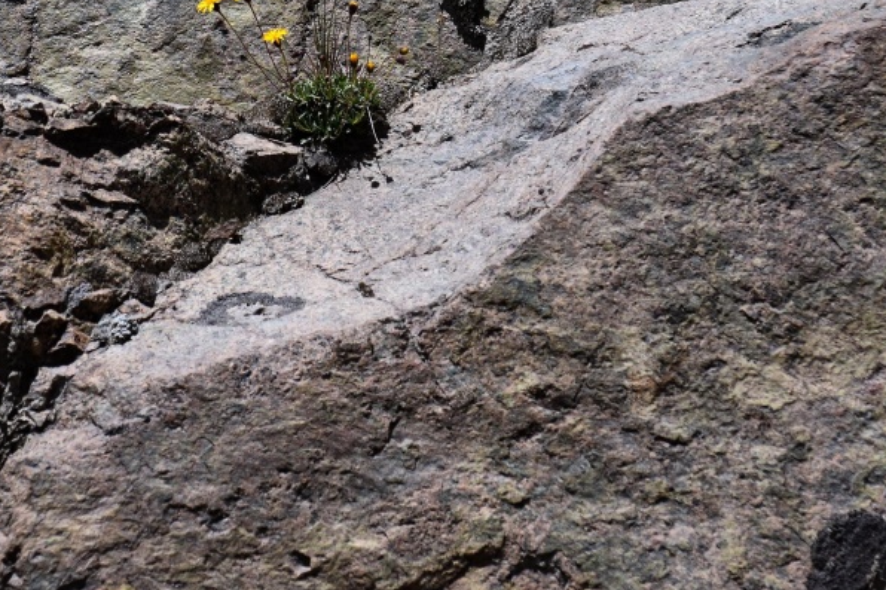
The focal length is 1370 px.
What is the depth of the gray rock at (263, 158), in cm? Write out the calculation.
Edges: (225, 144), (298, 165)
Physical span ≈ 24.0 cm
Apparent span = √((298 − 225)² + (165 − 144)²) = 76 px
Distance from the camera = focal length × physical span ÷ apparent span = 1370 × 24.0 ÷ 76 = 432.6 cm
